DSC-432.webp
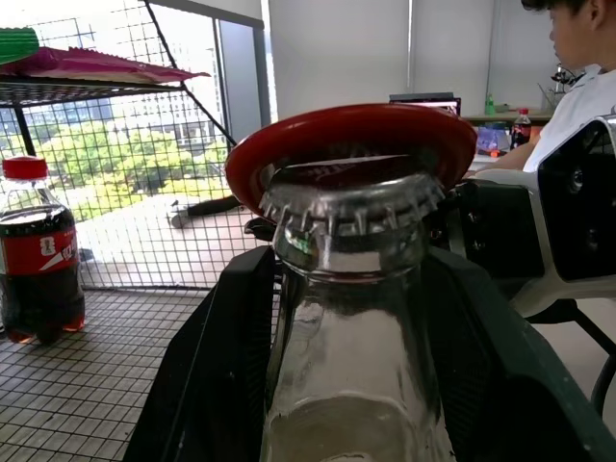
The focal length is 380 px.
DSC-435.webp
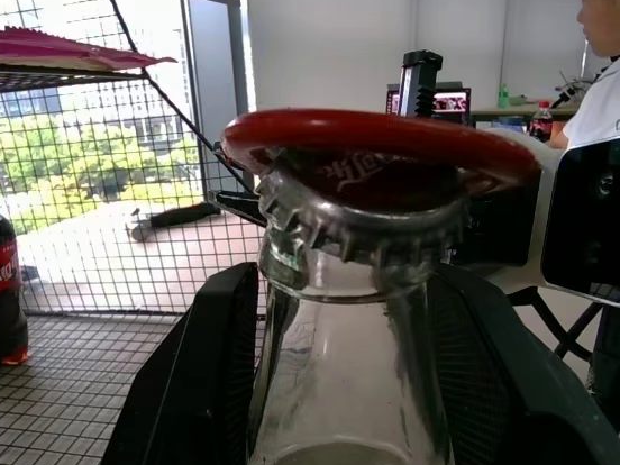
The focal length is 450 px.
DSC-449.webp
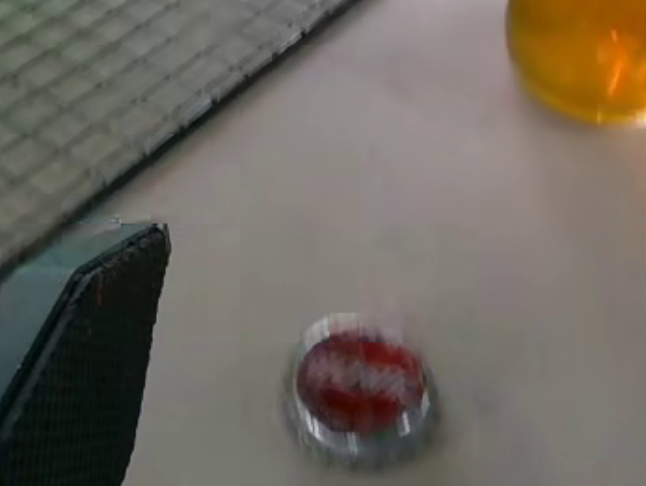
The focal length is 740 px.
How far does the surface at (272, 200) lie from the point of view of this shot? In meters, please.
0.162
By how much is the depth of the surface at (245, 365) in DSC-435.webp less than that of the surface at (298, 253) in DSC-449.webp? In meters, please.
0.070
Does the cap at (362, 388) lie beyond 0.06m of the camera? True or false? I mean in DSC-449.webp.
True.
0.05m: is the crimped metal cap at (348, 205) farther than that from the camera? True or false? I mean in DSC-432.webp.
True.
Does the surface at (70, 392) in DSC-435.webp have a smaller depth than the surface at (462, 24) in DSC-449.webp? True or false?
False.
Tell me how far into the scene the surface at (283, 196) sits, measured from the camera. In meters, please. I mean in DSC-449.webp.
0.163
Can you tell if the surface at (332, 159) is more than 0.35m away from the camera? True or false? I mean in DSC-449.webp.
False.
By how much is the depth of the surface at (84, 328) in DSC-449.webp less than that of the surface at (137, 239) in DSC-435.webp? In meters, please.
0.521
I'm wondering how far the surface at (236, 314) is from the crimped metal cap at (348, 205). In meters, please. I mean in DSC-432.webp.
0.030
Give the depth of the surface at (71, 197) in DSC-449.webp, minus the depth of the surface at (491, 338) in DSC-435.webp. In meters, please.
0.094
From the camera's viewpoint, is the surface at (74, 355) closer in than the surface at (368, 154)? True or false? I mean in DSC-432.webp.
False.
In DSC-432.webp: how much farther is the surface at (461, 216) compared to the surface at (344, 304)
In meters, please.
0.064
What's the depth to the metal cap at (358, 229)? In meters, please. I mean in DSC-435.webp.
0.067
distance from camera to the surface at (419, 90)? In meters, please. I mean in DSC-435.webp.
0.152
